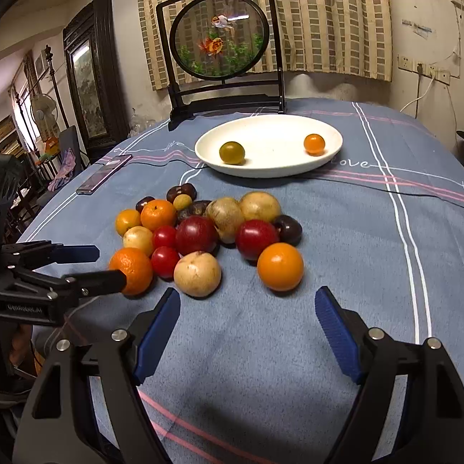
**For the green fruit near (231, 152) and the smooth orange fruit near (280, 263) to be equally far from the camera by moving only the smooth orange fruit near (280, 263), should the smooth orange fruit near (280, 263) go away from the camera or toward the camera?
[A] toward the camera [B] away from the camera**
B

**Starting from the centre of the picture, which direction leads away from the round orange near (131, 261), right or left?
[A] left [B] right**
B

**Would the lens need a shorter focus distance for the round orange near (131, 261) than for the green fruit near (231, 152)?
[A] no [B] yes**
B

